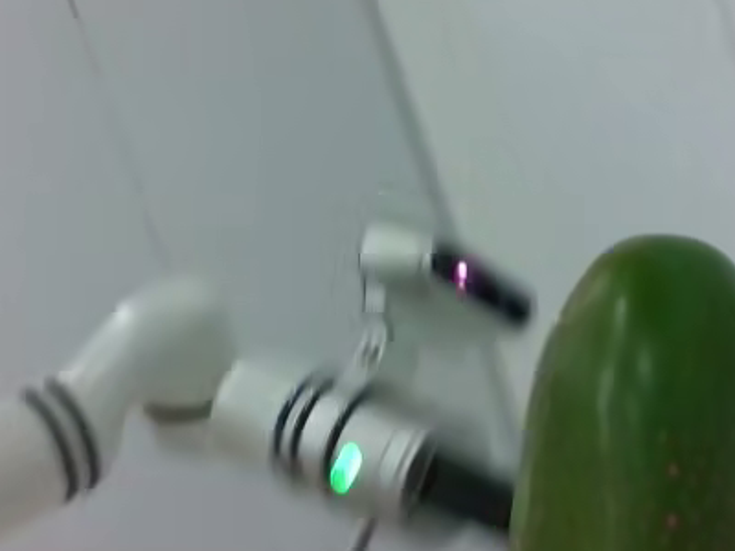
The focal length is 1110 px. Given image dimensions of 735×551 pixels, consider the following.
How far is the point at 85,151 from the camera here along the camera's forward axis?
1.53 metres

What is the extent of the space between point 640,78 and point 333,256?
774mm

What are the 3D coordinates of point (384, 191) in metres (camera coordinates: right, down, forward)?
(0.025, -0.119, 1.579)

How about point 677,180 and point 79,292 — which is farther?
point 79,292

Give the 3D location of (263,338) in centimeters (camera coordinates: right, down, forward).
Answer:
(-14.8, 9.0, 158.3)

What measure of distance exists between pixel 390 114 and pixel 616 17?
72.0cm

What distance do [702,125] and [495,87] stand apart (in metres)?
0.39

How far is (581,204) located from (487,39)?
21.0 centimetres

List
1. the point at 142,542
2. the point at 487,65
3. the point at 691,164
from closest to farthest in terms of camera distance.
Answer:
the point at 691,164
the point at 487,65
the point at 142,542

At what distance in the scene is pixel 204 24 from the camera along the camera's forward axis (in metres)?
1.54

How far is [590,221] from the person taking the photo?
104.9 centimetres

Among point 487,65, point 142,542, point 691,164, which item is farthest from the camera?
point 142,542

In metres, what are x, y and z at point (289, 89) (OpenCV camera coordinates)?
(-0.109, -0.261, 1.558)

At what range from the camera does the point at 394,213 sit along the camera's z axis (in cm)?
158.2

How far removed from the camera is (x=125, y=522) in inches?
59.73

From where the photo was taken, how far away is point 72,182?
1536 millimetres

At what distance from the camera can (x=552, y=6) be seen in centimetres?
97.0

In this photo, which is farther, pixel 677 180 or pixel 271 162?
pixel 271 162

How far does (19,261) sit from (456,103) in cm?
65.1

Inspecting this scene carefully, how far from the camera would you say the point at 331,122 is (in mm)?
1566

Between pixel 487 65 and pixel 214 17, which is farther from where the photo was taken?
pixel 214 17

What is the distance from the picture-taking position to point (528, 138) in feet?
3.70

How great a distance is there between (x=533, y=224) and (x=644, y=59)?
0.36 m
